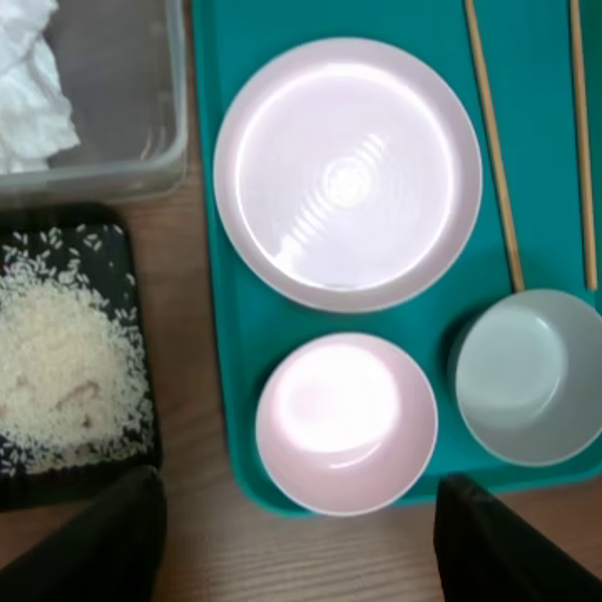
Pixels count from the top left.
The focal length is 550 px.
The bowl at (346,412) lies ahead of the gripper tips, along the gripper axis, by two hundred fifty millimetres.
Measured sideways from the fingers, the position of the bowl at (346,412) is thirty-two millimetres to the right.
